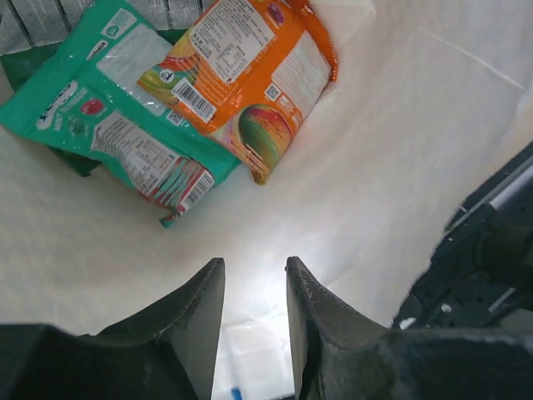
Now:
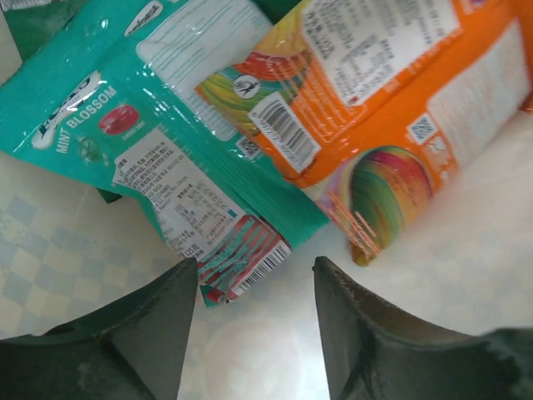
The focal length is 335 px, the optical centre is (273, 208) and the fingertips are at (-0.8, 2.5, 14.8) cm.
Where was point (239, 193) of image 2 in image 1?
[174, 145]
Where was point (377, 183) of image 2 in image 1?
[255, 127]
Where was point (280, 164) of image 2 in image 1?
[194, 120]
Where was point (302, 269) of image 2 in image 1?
[225, 197]
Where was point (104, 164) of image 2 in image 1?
[84, 135]
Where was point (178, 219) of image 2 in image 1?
[139, 160]
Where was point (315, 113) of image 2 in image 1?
[209, 89]
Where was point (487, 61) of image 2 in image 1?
[296, 52]
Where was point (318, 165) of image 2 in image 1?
[217, 118]
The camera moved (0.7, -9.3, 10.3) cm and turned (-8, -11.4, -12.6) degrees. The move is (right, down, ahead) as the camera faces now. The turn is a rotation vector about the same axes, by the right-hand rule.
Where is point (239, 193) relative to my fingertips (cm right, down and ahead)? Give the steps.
Match in image 1: (174, 145)
Lens distortion: small
Corrected for the turn = (174, 145) rotated by (8, 11.4, 12.6) degrees = (262, 85)
Parallax in y = 85 - 193 = -108 px
Pixels from centre = 85 - 208 = -123 px
Depth = (focal length × move down - pixels from centre × move ahead) / parallax = (335 × (-9.3) - (-123) × 10.3) / (-108) = (-3115.5 - (-1266.9)) / (-108) = -1848.6 / (-108) = 17.1 cm
Right of the camera = (x - centre x) × depth / focal length = (239 - 273) × 17.1 / 335 = -1.7 cm
Down from the camera = (y - centre y) × depth / focal length = (193 - 208) × 17.1 / 335 = -0.8 cm
From the fingertips = (right, down, depth) - fingertips = (-1.7, -0.8, 17.1) - (-0.8, 2.5, 14.8) = (-0.9, -3.3, 2.3) cm
Between the fingers? no
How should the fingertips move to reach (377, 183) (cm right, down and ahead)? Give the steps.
Match in image 1: (255, 127)
Lens distortion: small
Corrected for the turn = (255, 127) rotated by (8, 11.4, 12.6) degrees = (347, 79)
Parallax in y = 79 - 183 = -104 px
Pixels from centre = 79 - 208 = -129 px
Depth = (focal length × move down - pixels from centre × move ahead) / parallax = (335 × (-9.3) - (-129) × 10.3) / (-104) = (-3115.5 - (-1328.7)) / (-104) = -1786.8 / (-104) = 17.2 cm
Right of the camera = (x - centre x) × depth / focal length = (377 - 273) × 17.2 / 335 = 5.3 cm
Down from the camera = (y - centre y) × depth / focal length = (183 - 208) × 17.2 / 335 = -1.3 cm
From the fingertips = (right, down, depth) - fingertips = (5.3, -1.3, 17.2) - (-0.8, 2.5, 14.8) = (6.1, -3.8, 2.4) cm
Between the fingers? no
